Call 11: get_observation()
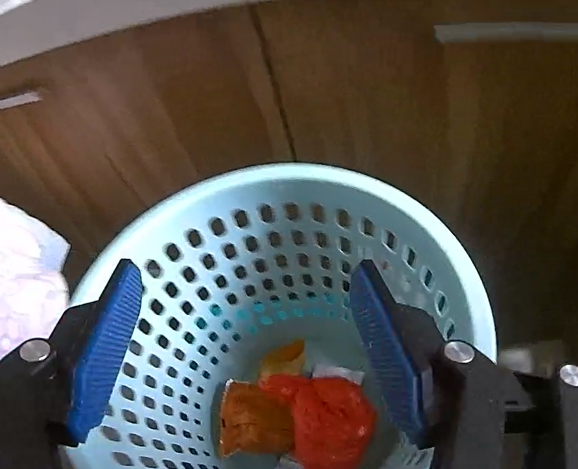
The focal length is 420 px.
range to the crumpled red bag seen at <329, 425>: 34.2cm
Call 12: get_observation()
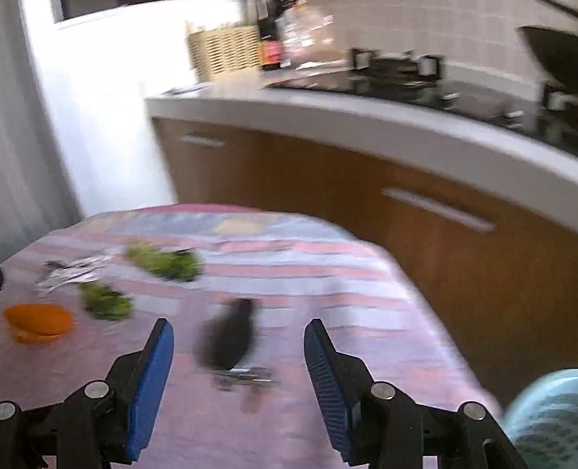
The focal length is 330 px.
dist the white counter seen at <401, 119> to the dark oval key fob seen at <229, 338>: 29.9cm
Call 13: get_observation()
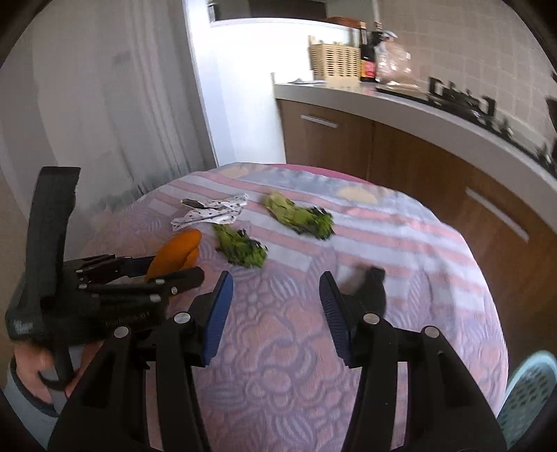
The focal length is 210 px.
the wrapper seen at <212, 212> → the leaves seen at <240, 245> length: 5.5cm
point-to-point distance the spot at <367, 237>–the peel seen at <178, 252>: 19.2cm
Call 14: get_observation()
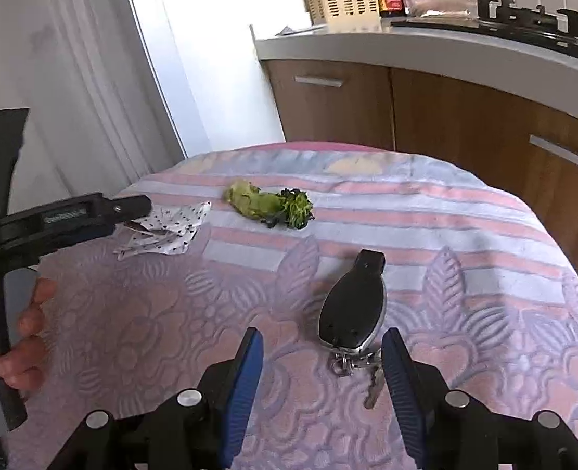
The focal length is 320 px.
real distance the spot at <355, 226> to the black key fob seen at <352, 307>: 7.7cm
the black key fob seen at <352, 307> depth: 17.9cm
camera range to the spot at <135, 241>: 29.0cm
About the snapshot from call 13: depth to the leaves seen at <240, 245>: 20.4cm
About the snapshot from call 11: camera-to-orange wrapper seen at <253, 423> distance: 37.8cm
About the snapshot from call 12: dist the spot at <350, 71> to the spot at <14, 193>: 104.0cm
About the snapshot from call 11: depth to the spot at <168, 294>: 34.2cm
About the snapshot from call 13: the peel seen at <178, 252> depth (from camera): 19.1cm
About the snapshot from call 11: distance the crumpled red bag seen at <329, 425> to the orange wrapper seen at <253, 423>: 7.8cm
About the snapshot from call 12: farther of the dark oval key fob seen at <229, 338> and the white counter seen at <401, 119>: the white counter
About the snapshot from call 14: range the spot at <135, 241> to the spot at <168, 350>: 13.6cm
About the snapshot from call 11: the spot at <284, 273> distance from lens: 38.9cm
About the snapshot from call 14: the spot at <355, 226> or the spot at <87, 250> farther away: the spot at <87, 250>
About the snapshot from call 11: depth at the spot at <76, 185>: 46.5cm
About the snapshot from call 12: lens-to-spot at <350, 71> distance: 64.2cm
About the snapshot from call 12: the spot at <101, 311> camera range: 25.6cm
